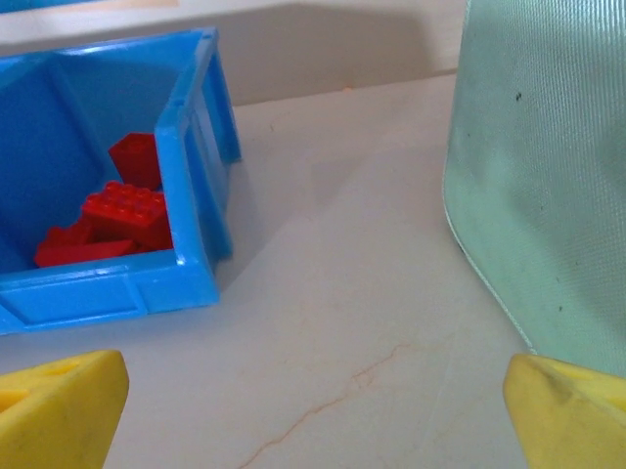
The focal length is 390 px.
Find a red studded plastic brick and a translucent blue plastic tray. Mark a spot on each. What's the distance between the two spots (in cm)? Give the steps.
Red studded plastic brick: at (124, 212), depth ≈ 24.2 cm
Translucent blue plastic tray: at (70, 102), depth ≈ 33.7 cm
Difference in the image plane ≈ 14.0 cm
Depth difference = 33.7 − 24.2 = 9.5 cm
Total distance = √(difference in the image plane² + depth difference²) = √(14.0² + 9.5²) = 16.9 cm
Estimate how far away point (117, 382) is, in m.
0.091
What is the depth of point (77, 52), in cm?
32.3
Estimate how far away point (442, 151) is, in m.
0.348
